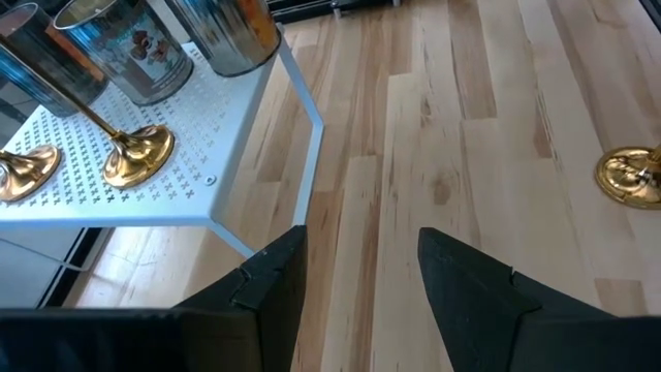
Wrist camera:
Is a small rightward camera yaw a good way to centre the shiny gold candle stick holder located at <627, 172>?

yes

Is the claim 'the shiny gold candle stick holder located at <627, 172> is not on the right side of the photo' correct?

no

